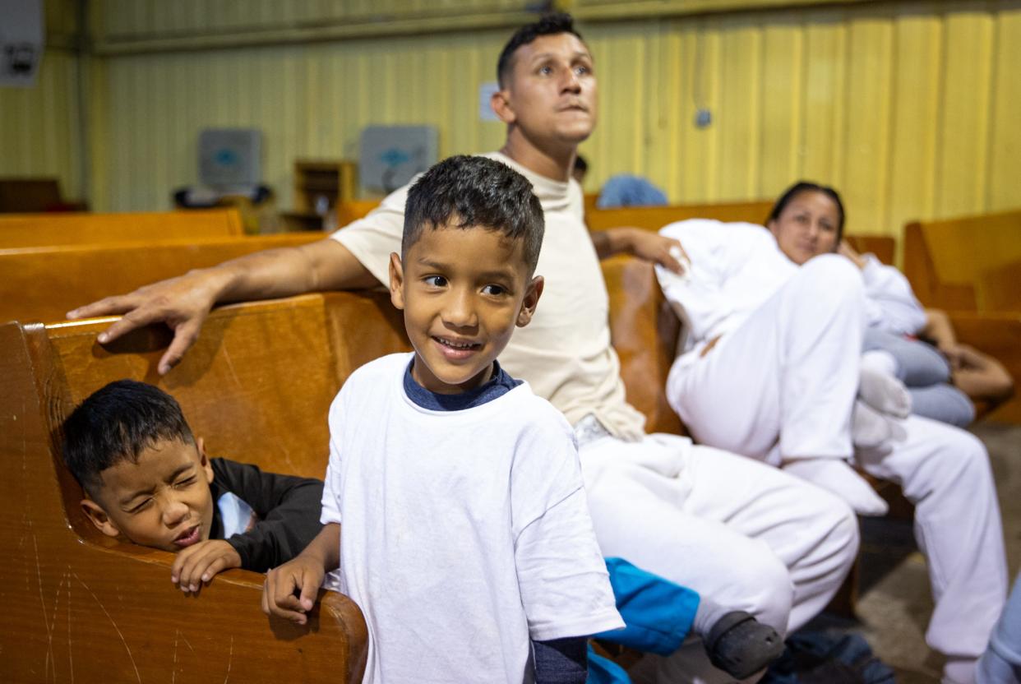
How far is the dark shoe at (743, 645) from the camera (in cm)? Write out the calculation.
Edge pixels: (711, 625), (773, 663)
True span parallel to the image plane ≈ 11.8 cm
Apparent span = √((773 − 711)² + (663 − 625)²) = 73 px
Focal length ≈ 1030 px
Distance = focal length × true span / apparent span = 1030 × 11.8 / 73 = 166.5 cm
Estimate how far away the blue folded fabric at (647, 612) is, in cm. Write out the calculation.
Edge pixels: (609, 576), (700, 602)
True span parallel to the image plane ≈ 15.7 cm
Apparent span = √((700 − 609)² + (602 − 576)²) = 95 px
Distance = focal length × true span / apparent span = 1030 × 15.7 / 95 = 170.2 cm
